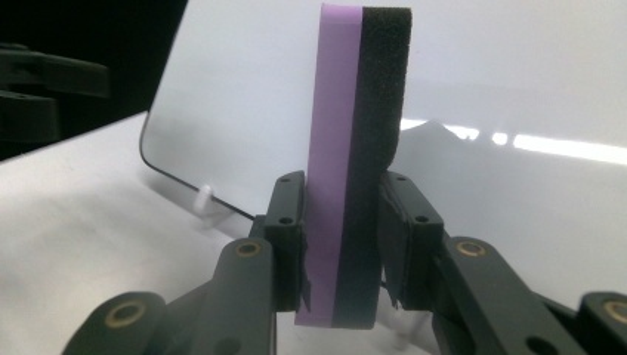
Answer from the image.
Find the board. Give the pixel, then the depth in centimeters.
column 519, row 89, 15.5 cm

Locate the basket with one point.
I'd need a view that shows the basket, and this one doesn't.

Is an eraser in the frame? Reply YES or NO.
YES.

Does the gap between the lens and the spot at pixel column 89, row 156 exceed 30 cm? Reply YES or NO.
YES.

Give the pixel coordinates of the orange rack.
I can't find the orange rack in this picture.

